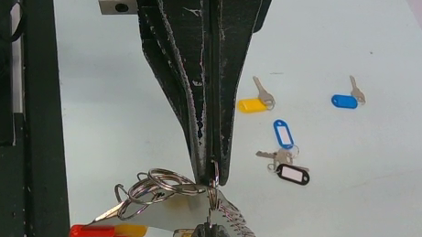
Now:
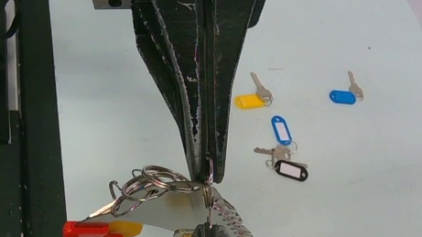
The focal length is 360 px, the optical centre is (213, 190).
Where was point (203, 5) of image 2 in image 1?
[209, 12]
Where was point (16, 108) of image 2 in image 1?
[21, 110]
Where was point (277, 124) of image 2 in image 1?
[279, 128]
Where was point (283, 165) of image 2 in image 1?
[285, 168]
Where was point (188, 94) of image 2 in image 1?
[193, 98]
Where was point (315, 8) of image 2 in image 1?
[317, 13]
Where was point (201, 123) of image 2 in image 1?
[206, 127]
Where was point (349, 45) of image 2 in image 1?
[351, 50]
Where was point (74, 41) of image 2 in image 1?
[78, 45]
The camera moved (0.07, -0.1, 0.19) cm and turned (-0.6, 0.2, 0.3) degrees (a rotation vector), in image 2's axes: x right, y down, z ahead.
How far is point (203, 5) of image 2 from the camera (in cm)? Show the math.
Same point in image 1: (209, 12)
Lens distortion: small
Without the rotation = (209, 12) rotated by (0.6, -0.2, -0.3) degrees = (207, 7)
Disparity in x = 207 − 203 = 4 px, too small to triangulate
Depth by eye ≈ 12.3 cm
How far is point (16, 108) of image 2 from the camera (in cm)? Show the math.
Same point in image 1: (21, 110)
Lens distortion: small
Without the rotation = (21, 110) rotated by (0.6, -0.2, -0.3) degrees = (18, 107)
Disparity in x = 18 − 16 = 2 px, too small to triangulate
Depth by eye ≈ 40.2 cm
